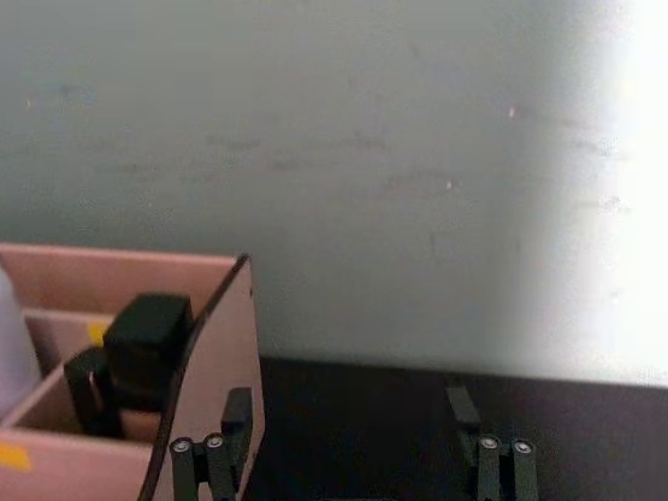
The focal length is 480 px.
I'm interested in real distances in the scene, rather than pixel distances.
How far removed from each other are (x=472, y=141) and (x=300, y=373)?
0.22m

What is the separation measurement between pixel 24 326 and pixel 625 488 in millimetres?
353

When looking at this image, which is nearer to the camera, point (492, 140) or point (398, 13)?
point (398, 13)

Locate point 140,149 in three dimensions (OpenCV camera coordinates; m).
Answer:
(-0.146, -0.076, 0.355)

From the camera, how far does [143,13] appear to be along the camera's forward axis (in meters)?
0.31

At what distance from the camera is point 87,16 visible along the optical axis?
0.32 metres

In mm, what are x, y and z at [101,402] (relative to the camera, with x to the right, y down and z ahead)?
(-105, 69, 212)

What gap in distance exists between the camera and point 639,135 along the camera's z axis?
310 millimetres

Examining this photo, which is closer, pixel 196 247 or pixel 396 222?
pixel 396 222

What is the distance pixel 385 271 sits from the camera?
374 mm

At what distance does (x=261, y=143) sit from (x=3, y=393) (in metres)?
0.22

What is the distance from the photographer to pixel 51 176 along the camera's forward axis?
37.4 cm

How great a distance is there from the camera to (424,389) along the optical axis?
369mm

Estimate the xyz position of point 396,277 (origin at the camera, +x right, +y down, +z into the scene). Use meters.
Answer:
(0.049, 0.021, 0.375)

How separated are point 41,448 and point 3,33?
29.5 cm

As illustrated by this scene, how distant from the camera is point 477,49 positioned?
0.30m

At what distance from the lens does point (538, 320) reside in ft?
1.23

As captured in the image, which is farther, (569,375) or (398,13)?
(569,375)

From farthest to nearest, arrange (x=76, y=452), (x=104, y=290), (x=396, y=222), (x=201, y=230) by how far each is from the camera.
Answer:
1. (x=201, y=230)
2. (x=396, y=222)
3. (x=104, y=290)
4. (x=76, y=452)

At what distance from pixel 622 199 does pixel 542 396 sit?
0.16m

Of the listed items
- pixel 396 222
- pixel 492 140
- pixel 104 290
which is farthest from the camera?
pixel 396 222

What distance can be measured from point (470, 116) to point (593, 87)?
7.7 cm

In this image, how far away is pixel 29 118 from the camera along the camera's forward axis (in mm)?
354
